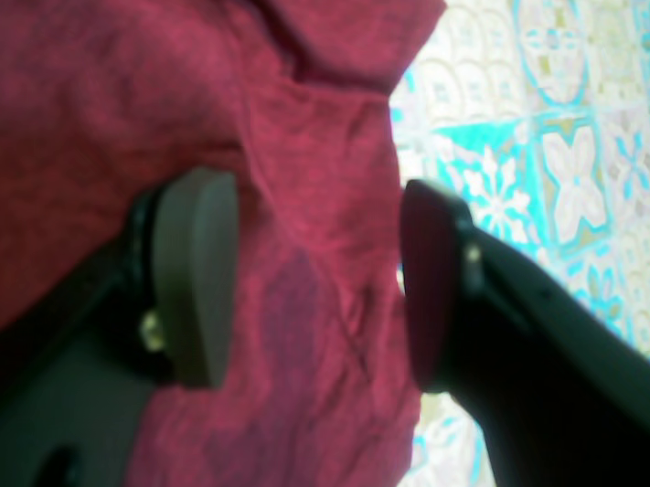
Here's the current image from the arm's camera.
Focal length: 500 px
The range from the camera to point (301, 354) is 7 inches.
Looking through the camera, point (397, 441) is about 8 inches away.
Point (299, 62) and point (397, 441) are 6 inches apart.
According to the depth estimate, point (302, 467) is 7 inches from the camera.
